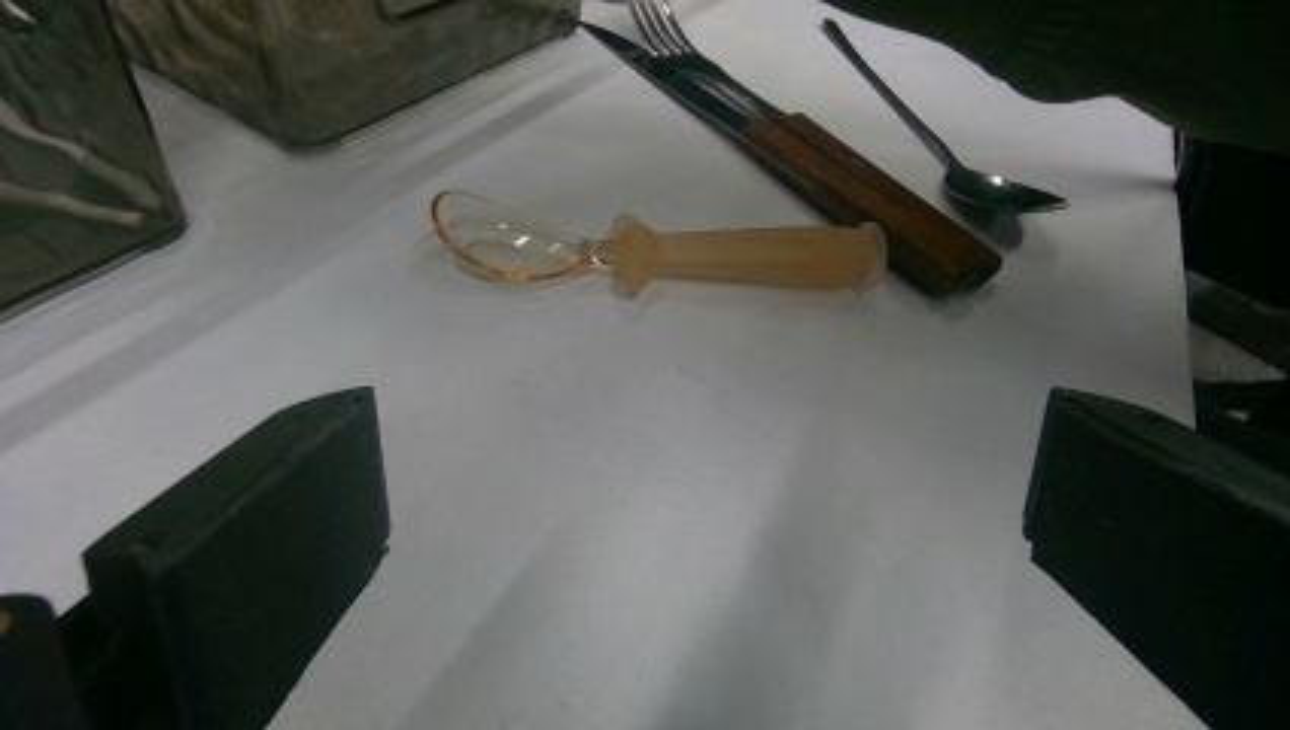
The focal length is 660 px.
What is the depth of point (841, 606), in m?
0.14
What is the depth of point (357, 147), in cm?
20.6
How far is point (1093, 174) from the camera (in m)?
0.29
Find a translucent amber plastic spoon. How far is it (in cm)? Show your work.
Location: (807, 257)
Opposite edges: (439, 236), (879, 271)
Size in the image = √((879 − 439)² + (271 − 236)²) = 441 px
True size ≈ 12.8 cm
Distance = focal length × true size / size in the image = 660 × 12.8 / 441 = 19.2 cm
